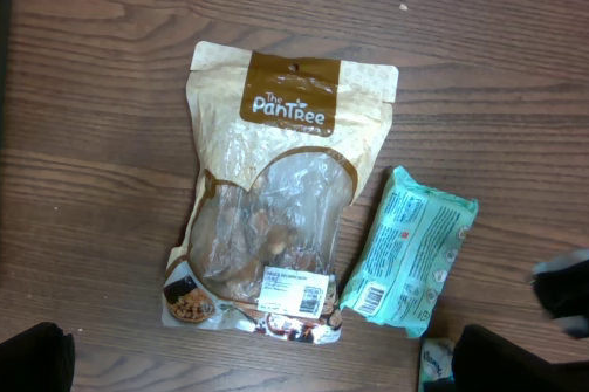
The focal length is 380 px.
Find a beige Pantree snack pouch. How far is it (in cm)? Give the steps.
Position in the image: (292, 115)
Opposite edges: (260, 332), (295, 58)
Span in pixels = sqrt((295 - 260)**2 + (332 - 58)**2) = 276 px
Real span ~ 21.7 cm
Depth = focal length * real span / span in pixels = 380 * 21.7 / 276 = 29.9 cm
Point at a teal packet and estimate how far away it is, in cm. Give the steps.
Position in the image: (425, 218)
Opposite edges: (377, 323), (435, 190)
Span in pixels = sqrt((435 - 377)**2 + (323 - 190)**2) = 145 px
Real span ~ 11.6 cm
Depth = focal length * real span / span in pixels = 380 * 11.6 / 145 = 30.4 cm
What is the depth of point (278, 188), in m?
0.285
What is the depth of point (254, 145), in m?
0.278
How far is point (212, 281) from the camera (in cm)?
29.3
